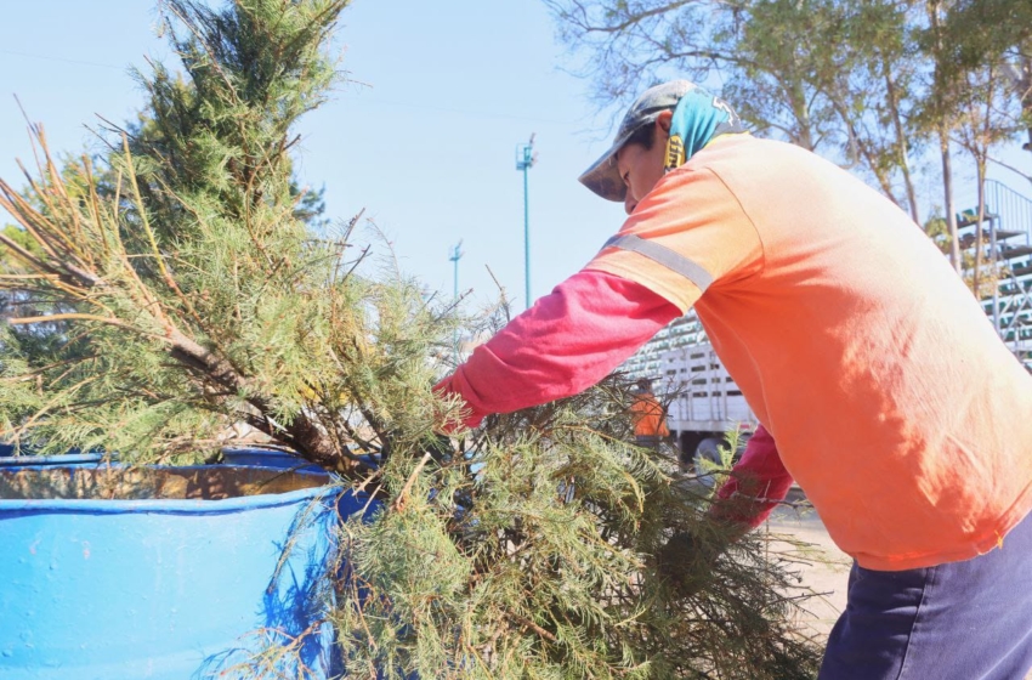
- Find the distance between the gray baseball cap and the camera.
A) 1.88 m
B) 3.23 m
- A
